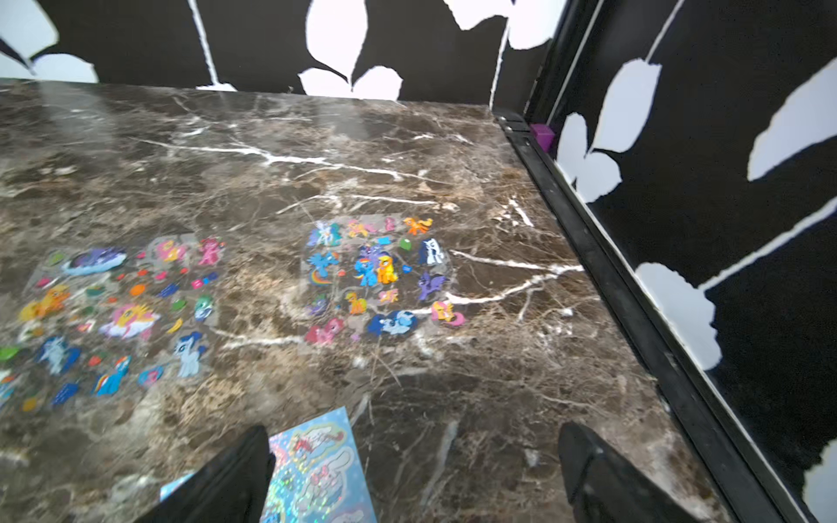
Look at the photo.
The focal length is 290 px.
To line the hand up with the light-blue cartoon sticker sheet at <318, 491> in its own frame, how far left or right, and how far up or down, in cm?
left by 4.7 centimeters, down by 6.6 centimeters
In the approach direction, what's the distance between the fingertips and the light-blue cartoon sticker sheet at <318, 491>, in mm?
~19 millimeters
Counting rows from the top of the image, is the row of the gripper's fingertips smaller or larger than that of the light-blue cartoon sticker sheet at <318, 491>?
smaller
